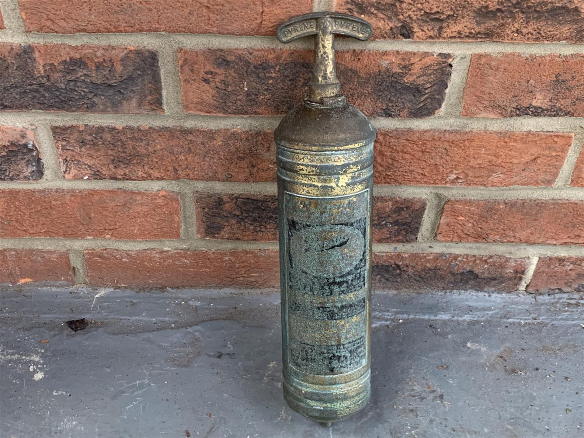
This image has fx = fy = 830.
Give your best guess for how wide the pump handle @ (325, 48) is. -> It's about 7.2 cm across.
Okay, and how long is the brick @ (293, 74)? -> Approximately 22.9 cm.
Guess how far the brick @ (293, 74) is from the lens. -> Its depth is about 71.2 cm.
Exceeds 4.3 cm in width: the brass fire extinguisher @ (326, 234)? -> yep
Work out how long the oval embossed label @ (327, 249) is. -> close to 5.8 cm
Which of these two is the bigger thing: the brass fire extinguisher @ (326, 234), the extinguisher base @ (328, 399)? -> The brass fire extinguisher is bigger.
